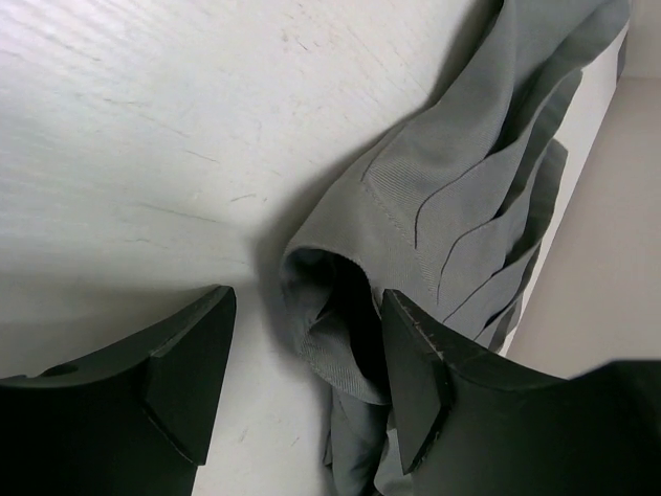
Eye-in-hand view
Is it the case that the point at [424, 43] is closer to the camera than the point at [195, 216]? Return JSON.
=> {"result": false}
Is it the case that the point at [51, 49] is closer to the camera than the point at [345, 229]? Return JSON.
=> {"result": true}
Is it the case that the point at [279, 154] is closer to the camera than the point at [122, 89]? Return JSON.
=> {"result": false}
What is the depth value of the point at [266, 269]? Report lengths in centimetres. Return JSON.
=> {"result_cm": 16.1}
